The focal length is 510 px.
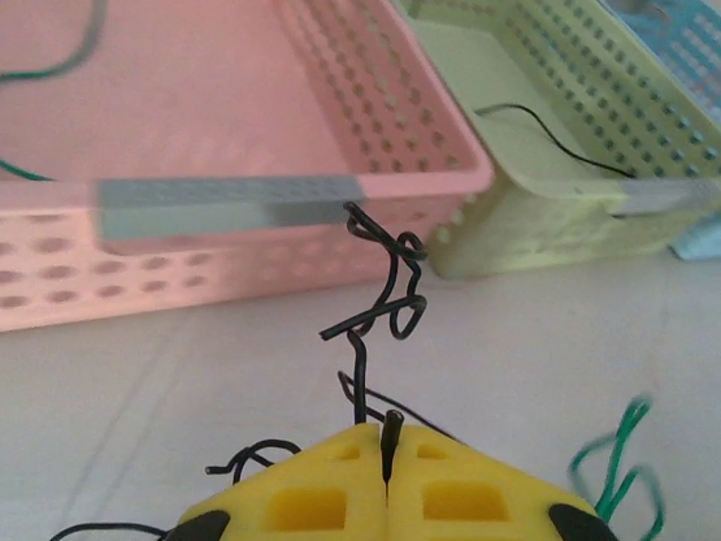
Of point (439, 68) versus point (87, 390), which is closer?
point (87, 390)

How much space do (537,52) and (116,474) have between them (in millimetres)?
438

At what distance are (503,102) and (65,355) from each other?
0.353m

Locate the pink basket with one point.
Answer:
[225,206]

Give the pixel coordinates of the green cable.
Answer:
(616, 457)

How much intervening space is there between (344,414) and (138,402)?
0.258 feet

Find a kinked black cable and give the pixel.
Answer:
[387,297]

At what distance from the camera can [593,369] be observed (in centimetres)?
27.1

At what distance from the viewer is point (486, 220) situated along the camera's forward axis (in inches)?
9.03

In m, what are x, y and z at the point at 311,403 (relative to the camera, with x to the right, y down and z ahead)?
(-0.020, 0.054, 0.210)

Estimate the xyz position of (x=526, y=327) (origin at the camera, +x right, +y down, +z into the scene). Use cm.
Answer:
(9.0, 3.1, 27.4)

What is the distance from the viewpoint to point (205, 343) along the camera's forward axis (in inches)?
8.32

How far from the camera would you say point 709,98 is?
504 millimetres

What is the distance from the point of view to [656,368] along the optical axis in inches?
11.30

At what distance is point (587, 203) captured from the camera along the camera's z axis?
8.81 inches

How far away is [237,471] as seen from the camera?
18.6 cm

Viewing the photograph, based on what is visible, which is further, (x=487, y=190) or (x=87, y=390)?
(x=487, y=190)

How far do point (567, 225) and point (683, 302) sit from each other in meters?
0.151

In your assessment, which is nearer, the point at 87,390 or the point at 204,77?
the point at 87,390

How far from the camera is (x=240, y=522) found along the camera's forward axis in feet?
0.208
